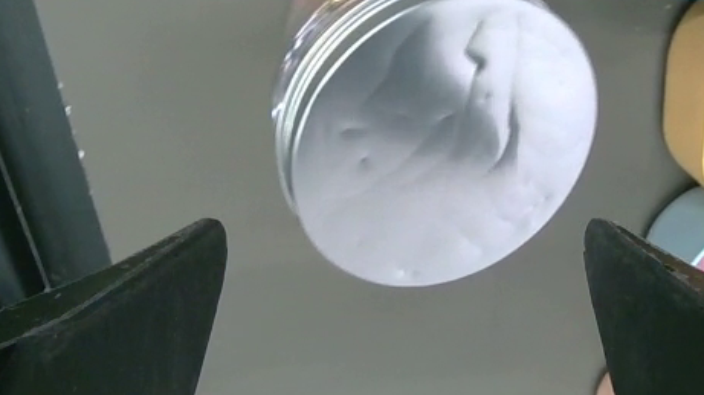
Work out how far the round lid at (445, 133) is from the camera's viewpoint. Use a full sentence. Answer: The distance between the lens and the round lid at (445, 133) is 15 cm.
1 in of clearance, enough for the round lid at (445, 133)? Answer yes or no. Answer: no
